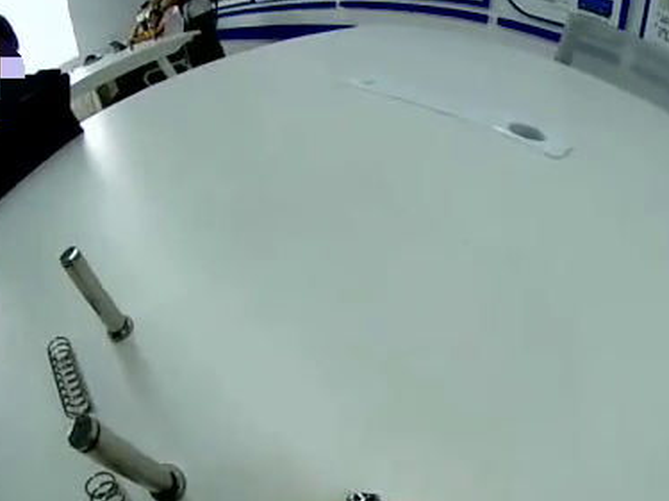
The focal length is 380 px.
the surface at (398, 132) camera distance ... 33.5 cm.
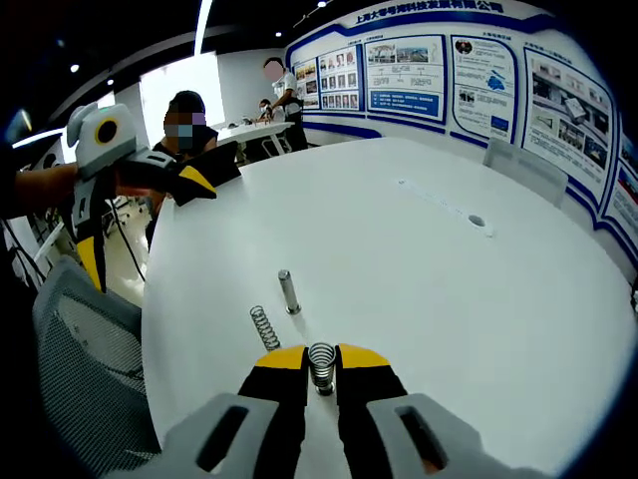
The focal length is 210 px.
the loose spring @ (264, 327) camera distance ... 20.5 cm.
